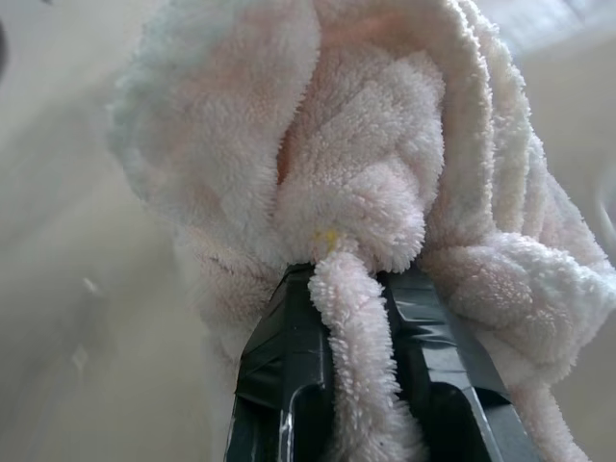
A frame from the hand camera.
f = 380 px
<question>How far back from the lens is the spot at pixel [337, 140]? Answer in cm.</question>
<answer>7.1 centimeters</answer>
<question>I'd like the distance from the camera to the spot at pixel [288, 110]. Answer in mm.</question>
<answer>70 millimeters</answer>
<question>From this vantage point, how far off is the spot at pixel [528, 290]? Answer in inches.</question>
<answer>2.8 inches</answer>
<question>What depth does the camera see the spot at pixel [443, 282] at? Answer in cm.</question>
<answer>7.9 centimeters</answer>
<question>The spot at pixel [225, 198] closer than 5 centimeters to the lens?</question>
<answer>nope</answer>
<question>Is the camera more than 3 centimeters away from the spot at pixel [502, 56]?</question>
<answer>yep</answer>
